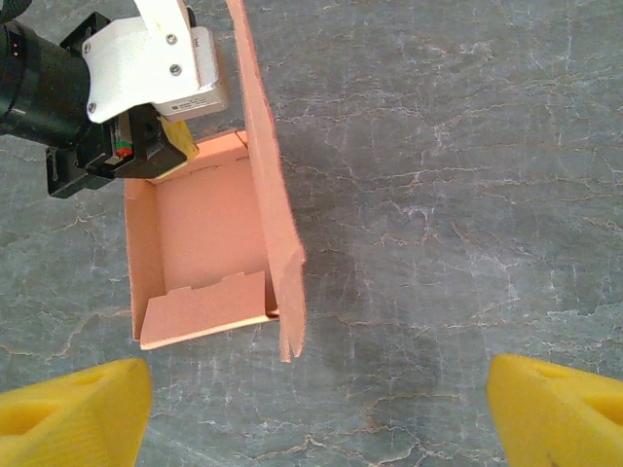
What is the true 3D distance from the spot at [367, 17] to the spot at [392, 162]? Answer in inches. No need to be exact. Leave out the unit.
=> 6
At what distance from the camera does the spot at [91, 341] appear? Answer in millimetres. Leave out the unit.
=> 331
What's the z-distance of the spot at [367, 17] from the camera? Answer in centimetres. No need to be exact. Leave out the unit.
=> 36
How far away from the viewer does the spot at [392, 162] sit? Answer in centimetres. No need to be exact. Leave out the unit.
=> 32
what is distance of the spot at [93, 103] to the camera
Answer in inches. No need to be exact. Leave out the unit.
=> 8
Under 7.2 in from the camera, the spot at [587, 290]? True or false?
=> false
